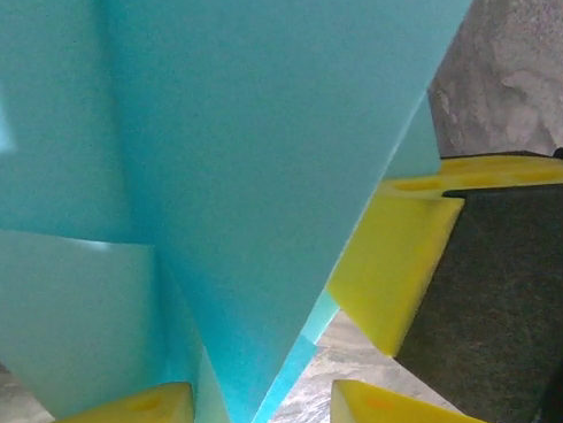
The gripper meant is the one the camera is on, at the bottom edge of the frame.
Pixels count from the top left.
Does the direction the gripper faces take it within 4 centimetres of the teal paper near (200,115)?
No.
